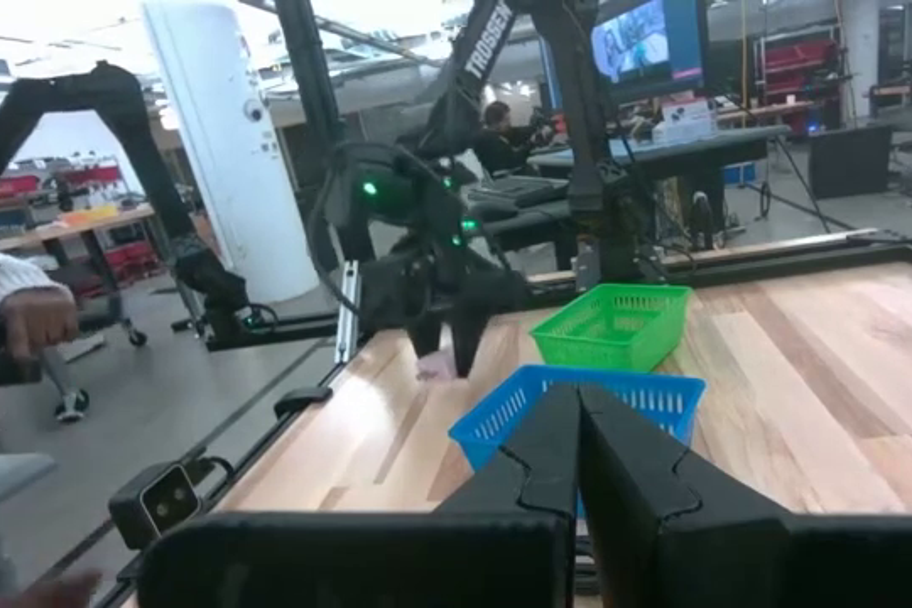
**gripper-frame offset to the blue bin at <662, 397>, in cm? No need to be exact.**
9 cm to the right, then 15 cm down, then 26 cm forward

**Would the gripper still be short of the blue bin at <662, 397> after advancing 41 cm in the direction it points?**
no

